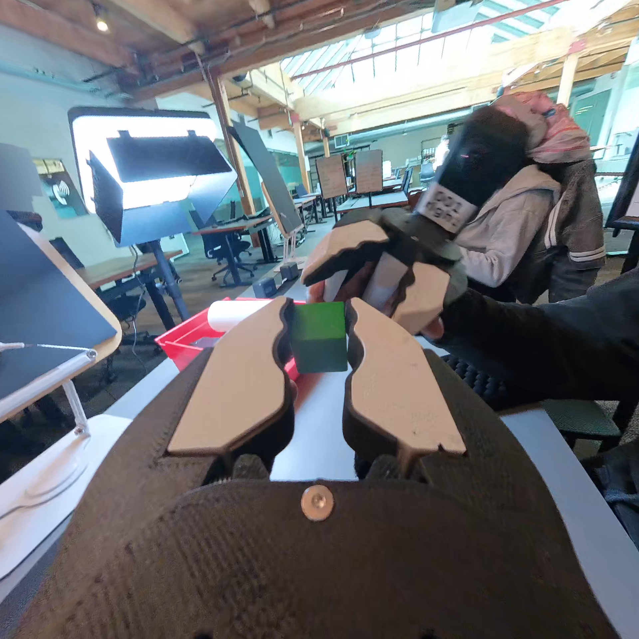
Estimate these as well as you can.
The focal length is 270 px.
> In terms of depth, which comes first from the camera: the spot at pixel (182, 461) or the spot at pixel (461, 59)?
The spot at pixel (182, 461)
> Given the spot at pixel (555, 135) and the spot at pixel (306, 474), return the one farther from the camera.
The spot at pixel (555, 135)
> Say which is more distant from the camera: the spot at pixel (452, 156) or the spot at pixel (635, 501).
The spot at pixel (635, 501)
